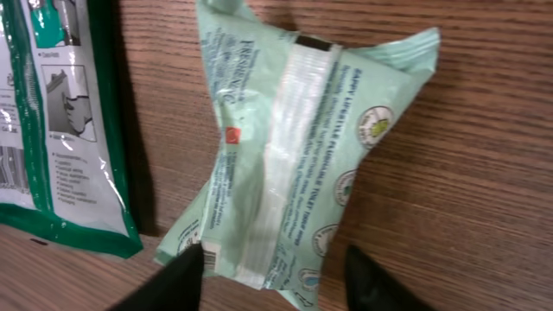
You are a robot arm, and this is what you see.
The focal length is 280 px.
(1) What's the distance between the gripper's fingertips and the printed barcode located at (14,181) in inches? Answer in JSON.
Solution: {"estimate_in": 7.9}
